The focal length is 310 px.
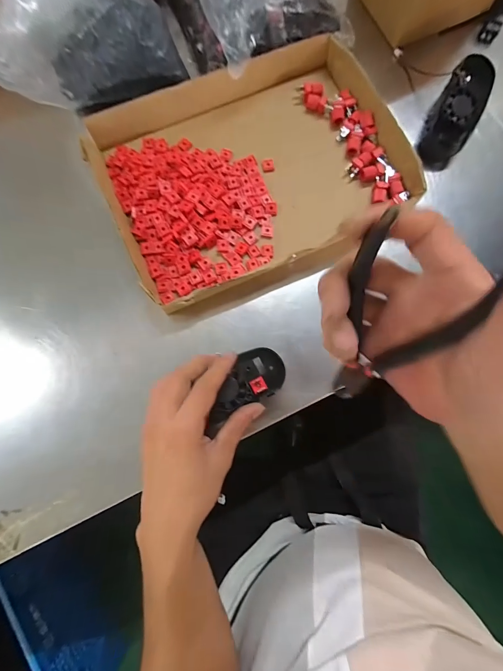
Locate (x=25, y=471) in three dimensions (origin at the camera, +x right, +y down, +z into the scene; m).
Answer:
(-0.433, 0.260, 0.587)

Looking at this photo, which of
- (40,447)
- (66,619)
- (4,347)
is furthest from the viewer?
(66,619)

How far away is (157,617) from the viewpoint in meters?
0.24

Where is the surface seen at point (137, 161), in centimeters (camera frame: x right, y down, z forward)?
(-13.2, -20.2, 35.5)

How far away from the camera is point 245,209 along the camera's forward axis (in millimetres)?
343

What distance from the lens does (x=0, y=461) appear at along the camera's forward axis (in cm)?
55.1

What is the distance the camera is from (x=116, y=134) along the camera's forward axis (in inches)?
14.10

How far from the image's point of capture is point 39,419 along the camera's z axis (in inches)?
23.87

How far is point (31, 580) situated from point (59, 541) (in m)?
0.09

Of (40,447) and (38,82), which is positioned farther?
(40,447)

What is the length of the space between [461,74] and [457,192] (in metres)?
0.13

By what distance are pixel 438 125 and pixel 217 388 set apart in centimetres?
39.0

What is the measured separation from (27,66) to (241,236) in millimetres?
278

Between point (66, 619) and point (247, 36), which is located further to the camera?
point (66, 619)

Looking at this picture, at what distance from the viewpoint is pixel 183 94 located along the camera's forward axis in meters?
0.35

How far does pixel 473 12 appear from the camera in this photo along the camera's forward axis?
388 mm

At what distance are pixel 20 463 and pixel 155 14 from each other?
724 mm

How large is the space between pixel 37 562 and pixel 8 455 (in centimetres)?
45.2

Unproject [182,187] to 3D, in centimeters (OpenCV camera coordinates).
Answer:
(-7.6, -16.3, 34.0)

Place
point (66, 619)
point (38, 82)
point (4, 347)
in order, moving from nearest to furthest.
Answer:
point (38, 82) → point (4, 347) → point (66, 619)

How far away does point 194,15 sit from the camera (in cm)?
36.5

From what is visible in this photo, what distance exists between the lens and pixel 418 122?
15.17 inches

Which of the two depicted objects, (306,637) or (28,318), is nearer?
(306,637)
